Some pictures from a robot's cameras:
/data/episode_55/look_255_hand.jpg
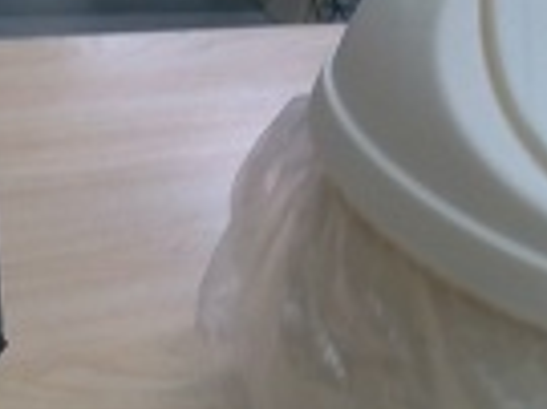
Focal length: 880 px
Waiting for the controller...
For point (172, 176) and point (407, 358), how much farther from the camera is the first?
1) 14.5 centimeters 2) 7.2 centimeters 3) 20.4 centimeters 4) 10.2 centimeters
3
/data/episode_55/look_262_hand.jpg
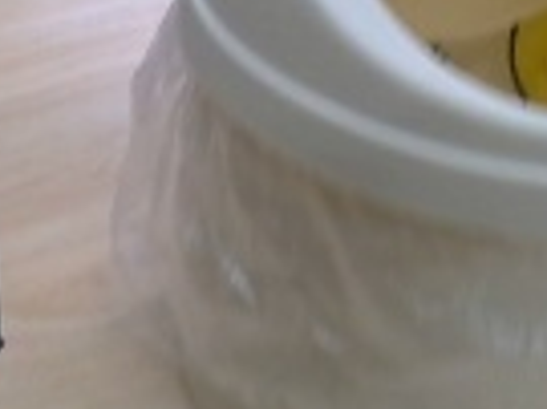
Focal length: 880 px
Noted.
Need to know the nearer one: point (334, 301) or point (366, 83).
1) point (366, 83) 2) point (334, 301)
1
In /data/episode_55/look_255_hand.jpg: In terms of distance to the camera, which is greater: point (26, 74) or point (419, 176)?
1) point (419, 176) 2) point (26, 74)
2
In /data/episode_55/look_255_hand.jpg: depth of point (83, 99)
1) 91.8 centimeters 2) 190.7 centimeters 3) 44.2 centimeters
3
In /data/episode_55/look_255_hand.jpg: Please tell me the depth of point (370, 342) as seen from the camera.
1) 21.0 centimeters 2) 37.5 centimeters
1
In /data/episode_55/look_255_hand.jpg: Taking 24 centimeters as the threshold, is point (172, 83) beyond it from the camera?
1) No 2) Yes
2
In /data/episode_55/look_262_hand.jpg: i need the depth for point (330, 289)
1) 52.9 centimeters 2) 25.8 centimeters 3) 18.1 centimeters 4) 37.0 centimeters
3
